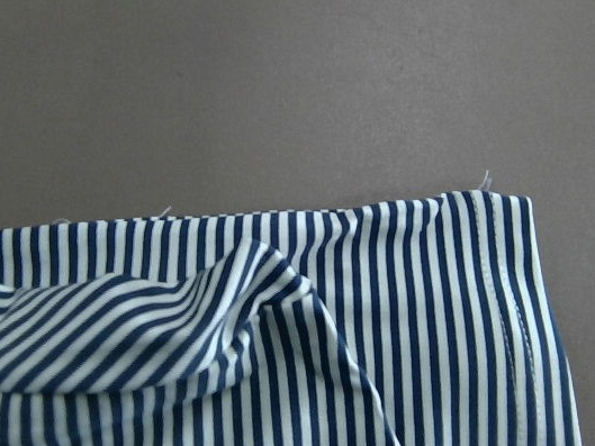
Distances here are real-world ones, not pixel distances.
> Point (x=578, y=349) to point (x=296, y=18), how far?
173 mm
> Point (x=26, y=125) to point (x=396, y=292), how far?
152 mm
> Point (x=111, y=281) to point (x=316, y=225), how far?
73 mm
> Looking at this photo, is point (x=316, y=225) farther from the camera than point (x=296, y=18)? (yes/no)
No
